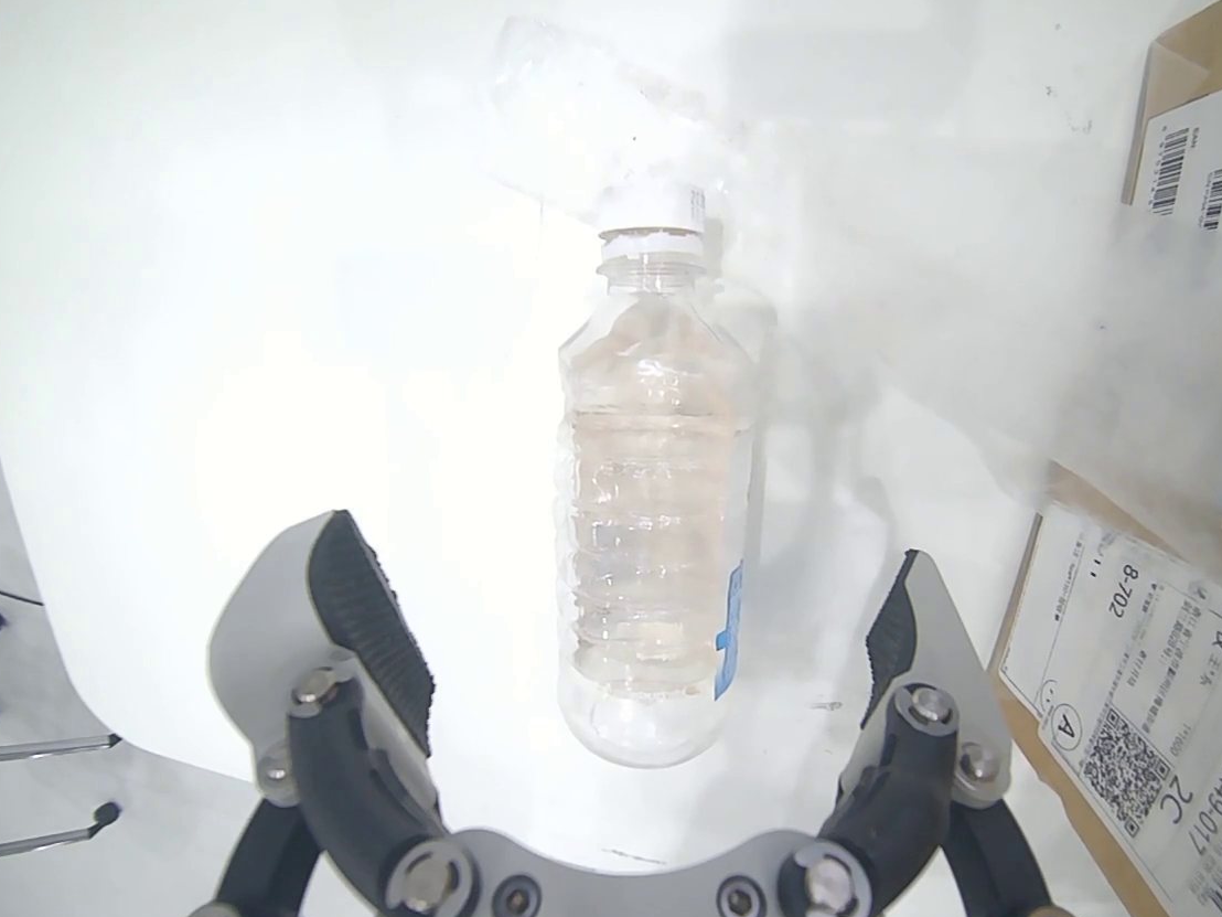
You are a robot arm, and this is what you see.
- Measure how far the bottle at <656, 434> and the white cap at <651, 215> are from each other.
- about 54 millimetres
